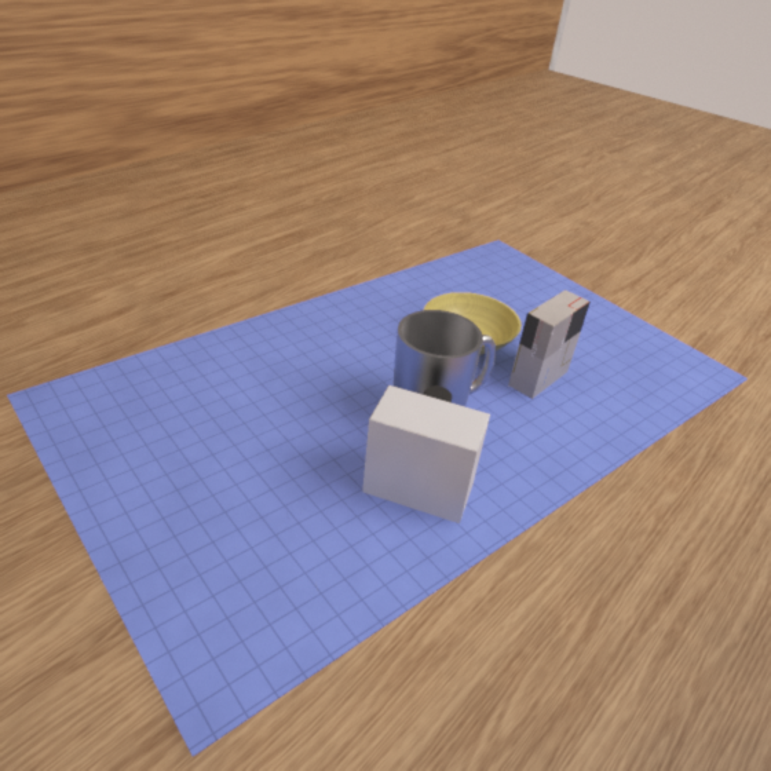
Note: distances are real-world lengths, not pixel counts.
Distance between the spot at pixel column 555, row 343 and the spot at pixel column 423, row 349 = 5 inches
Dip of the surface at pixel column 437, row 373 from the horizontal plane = 89°
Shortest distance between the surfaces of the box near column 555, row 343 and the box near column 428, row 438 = 6 inches
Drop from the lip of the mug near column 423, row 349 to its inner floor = 4 inches
